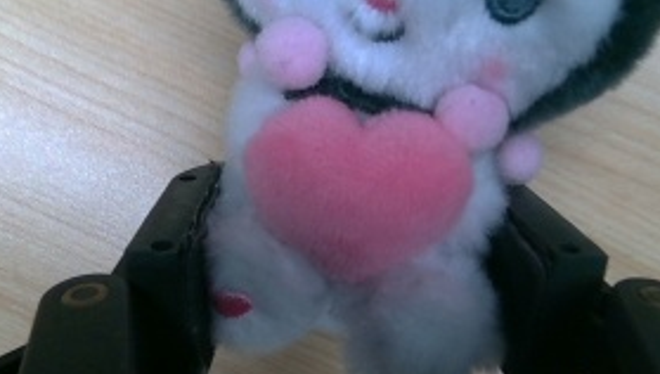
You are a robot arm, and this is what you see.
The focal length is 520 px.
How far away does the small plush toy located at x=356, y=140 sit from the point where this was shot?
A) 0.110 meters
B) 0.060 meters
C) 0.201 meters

B

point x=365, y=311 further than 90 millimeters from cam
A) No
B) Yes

A

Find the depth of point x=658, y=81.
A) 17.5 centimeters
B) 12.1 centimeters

B

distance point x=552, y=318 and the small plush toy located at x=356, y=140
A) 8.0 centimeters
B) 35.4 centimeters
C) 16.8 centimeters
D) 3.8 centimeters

D

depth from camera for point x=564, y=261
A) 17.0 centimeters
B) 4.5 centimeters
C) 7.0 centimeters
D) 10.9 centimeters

C

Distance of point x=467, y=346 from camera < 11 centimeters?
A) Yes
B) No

A

